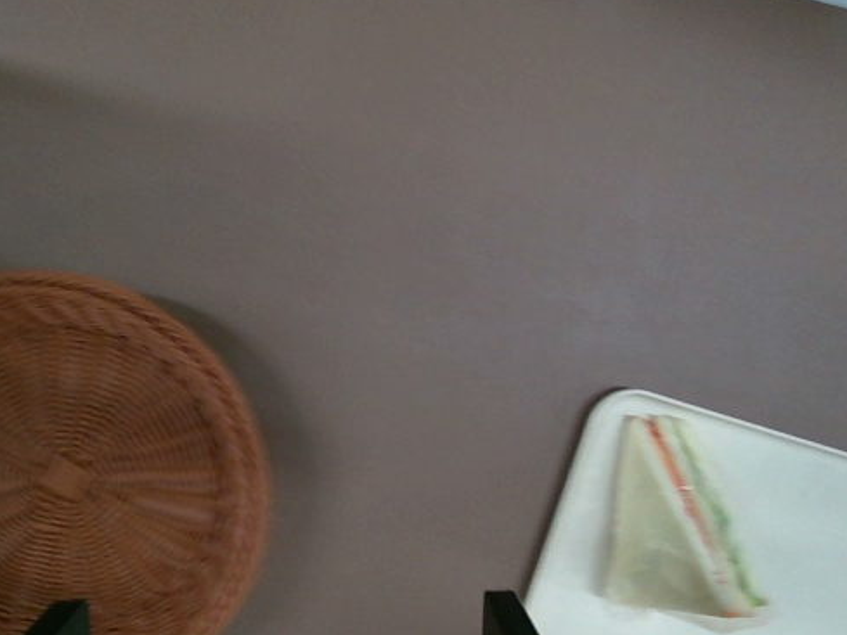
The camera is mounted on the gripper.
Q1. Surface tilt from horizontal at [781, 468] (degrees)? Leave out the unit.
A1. 0

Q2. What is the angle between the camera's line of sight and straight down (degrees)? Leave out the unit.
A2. 6

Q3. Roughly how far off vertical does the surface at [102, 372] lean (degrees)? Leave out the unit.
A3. 85

